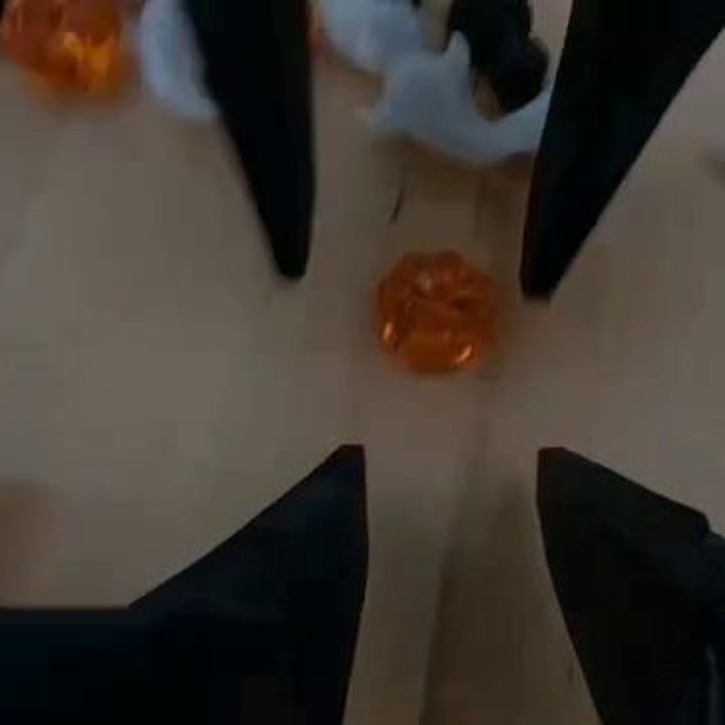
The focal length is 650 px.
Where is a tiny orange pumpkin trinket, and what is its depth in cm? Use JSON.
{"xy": [436, 295], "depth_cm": 12.3}
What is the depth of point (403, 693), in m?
0.107
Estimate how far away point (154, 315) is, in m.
0.125
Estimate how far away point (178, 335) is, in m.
0.124
